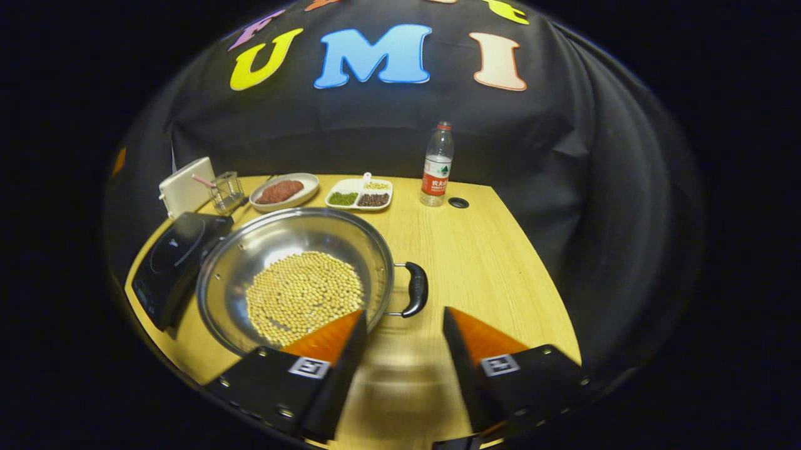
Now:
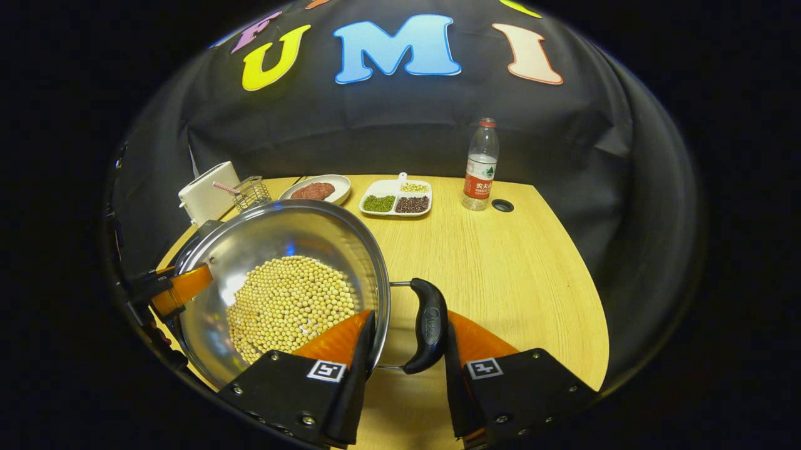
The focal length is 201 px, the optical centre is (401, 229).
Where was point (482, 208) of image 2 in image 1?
[438, 204]
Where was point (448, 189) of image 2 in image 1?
[408, 188]
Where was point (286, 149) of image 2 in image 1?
[261, 147]
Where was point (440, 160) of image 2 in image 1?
[402, 162]
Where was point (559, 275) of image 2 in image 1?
[510, 262]
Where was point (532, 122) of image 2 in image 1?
[492, 127]
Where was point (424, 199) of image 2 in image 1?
[385, 195]
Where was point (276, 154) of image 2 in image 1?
[252, 152]
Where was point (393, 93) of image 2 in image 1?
[364, 99]
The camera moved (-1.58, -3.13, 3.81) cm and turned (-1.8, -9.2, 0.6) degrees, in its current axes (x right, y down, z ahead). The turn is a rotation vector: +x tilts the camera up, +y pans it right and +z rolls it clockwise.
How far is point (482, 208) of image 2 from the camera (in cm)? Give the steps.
Match in image 1: (438, 204)
Lens distortion: small
Without the rotation = (438, 204) rotated by (1.8, 9.2, -0.6) degrees = (473, 196)
Disparity in y = 196 - 208 = -12 px
Pixels from centre = 196 - 229 = -33 px
Depth = (focal length · move down - pixels from centre · move ahead) / disparity = (201 · (-3.13) - (-33) · 3.81) / (-12) = (-629.13 - (-125.73)) / (-12) = -503.4 / (-12) = 41.9 cm
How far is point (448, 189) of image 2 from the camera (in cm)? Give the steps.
Match in image 1: (408, 188)
Lens distortion: small
Without the rotation = (408, 188) rotated by (1.8, 9.2, -0.6) degrees = (440, 180)
Disparity in y = 180 - 189 = -9 px, too small to triangulate
Estimated depth ≈ 50.9 cm
